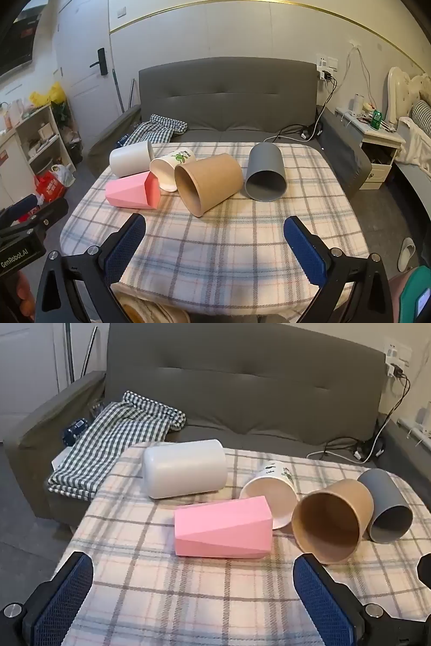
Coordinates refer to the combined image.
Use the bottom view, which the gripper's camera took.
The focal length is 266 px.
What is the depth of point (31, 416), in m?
0.74
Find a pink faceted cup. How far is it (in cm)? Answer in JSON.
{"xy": [222, 528], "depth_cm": 24.9}
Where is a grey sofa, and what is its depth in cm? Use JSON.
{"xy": [237, 377], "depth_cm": 93.8}
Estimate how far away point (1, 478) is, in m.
1.19
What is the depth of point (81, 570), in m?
0.10
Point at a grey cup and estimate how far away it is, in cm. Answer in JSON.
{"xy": [386, 506], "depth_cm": 27.3}
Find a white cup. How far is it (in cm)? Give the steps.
Pixel: (185, 468)
Edge pixels: (141, 472), (228, 464)
Apparent size = √((228 - 141)² + (472 - 464)²) = 87 px
Physical size ≈ 10.9 cm
Depth = focal length × physical size / apparent size = 266 × 10.9 / 87 = 33.3 cm
